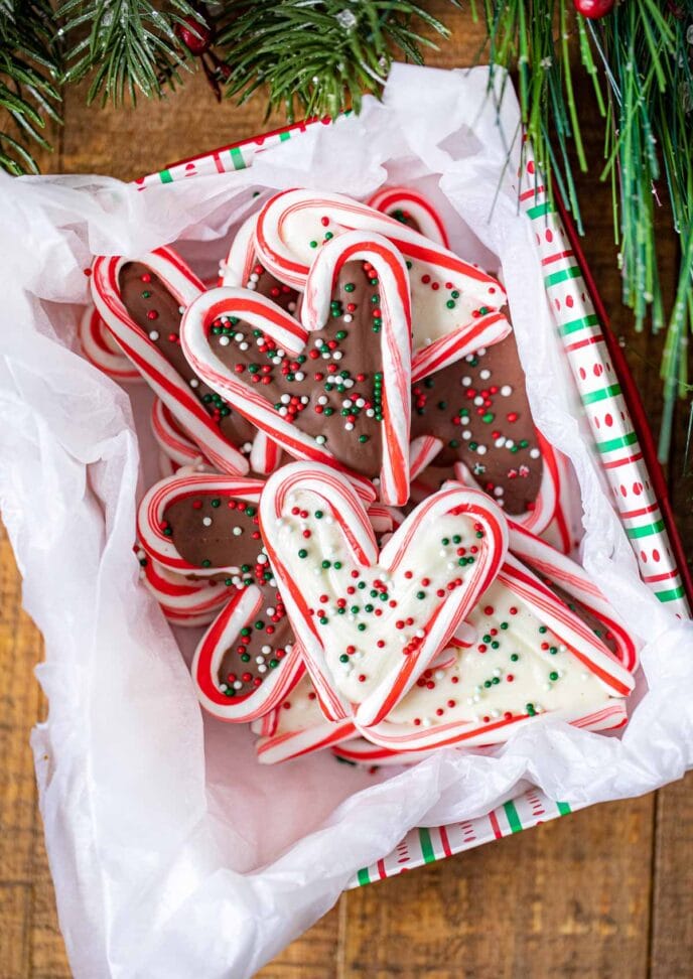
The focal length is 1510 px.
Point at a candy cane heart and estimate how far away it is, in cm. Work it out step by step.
Pixel: (511, 674)
Edge pixels: (364, 734), (599, 640)
Size in the image = sqrt((599 - 364)**2 + (734 - 640)**2) = 253 px
Actual size ~ 6.1 cm
Distance = focal length * actual size / size in the image = 1510 * 6.1 / 253 = 36.4 cm
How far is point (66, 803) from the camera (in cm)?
35.1
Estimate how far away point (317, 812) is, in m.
0.375
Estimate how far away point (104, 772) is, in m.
0.343
